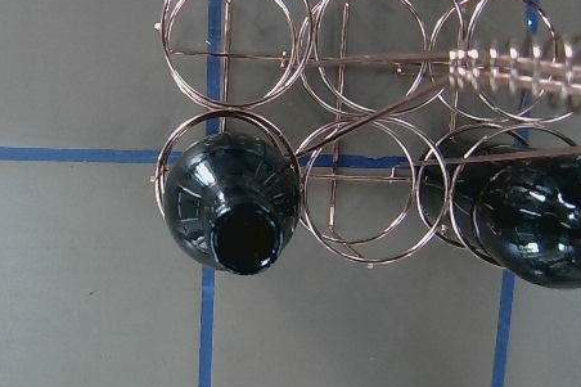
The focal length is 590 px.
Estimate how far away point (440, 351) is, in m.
0.477
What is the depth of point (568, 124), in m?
0.455
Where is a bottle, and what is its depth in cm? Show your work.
Pixel: (224, 169)
Endpoints: (166, 185), (297, 218)
Size in the image = sqrt((297 - 166)^2 + (218 - 185)^2) = 135 px
Physical size ≈ 6.8 cm
Distance from the camera = focal length * physical size / size in the image = 590 * 6.8 / 135 = 29.7 cm
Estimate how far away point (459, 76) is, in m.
0.147
